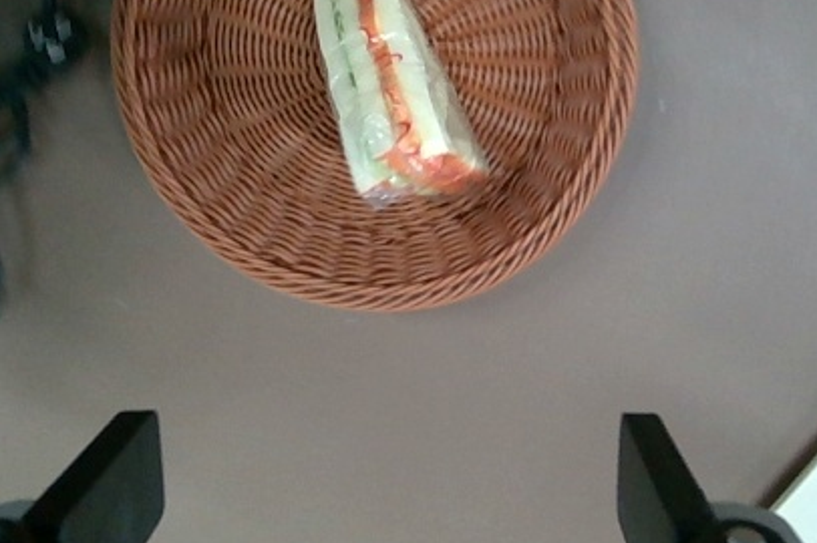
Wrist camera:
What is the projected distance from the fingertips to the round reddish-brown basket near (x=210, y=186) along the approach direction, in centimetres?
31.0 centimetres
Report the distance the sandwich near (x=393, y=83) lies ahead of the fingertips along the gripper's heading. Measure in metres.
0.233 metres
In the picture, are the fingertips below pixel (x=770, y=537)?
no
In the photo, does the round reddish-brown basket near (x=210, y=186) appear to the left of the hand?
yes
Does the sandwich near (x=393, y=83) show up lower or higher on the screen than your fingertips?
higher
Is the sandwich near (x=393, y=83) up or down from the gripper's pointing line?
up
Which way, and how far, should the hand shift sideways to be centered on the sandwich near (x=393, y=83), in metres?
0.016 metres left
